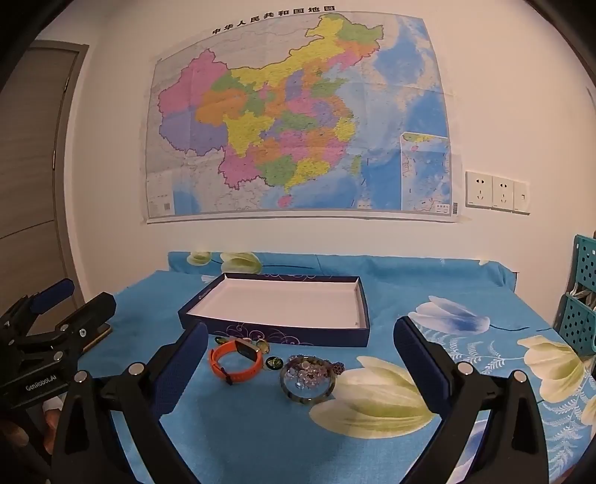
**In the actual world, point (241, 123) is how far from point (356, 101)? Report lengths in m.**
0.292m

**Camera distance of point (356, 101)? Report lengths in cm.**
43.5cm

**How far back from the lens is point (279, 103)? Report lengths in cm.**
47.0cm

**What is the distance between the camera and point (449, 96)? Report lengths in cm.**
37.3cm

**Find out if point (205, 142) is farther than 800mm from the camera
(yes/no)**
no

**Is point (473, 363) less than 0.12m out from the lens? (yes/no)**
no

